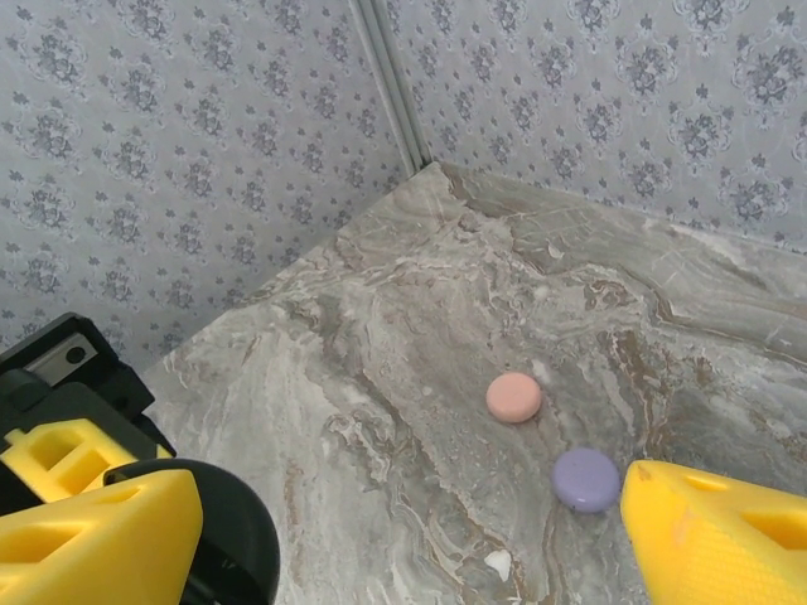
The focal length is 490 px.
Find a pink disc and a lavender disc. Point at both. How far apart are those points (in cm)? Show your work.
Pink disc: pixel (513, 397), depth ≈ 44.3 cm
Lavender disc: pixel (585, 479), depth ≈ 36.9 cm
Offset in the image plane ≈ 6.1 cm
Depth offset = 44.3 - 36.9 = 7.4 cm
Total distance = √(offset in the image plane² + depth offset²) = √(6.1² + 7.4²) = 9.6 cm
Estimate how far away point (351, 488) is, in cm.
44.9
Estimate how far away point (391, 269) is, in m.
0.674
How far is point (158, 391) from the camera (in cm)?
64.1
